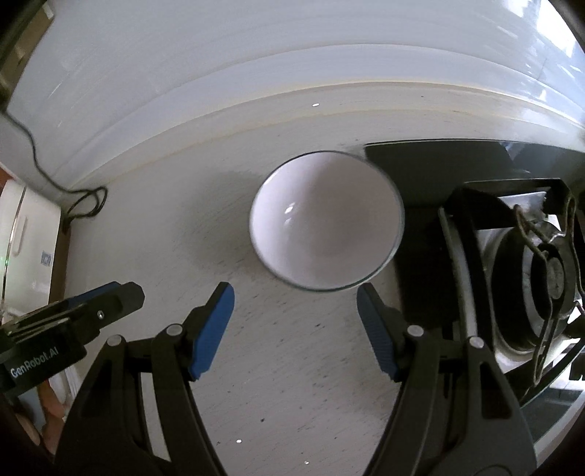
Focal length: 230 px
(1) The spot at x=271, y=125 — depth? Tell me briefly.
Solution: Maybe 27.6 cm.
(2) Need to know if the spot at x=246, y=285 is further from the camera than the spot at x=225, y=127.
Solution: no
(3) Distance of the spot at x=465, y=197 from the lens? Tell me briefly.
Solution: That's 14.6 cm.
